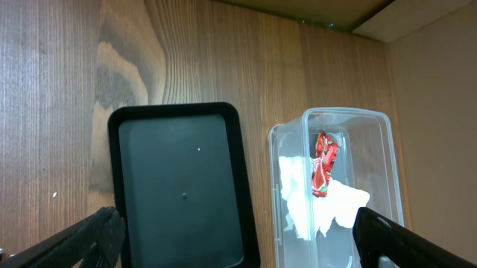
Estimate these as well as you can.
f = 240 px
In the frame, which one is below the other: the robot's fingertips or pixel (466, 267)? pixel (466, 267)
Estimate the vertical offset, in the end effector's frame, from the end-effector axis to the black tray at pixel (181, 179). 15.6 cm down
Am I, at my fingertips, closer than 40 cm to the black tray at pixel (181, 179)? yes
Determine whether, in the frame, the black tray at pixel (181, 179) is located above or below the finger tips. above
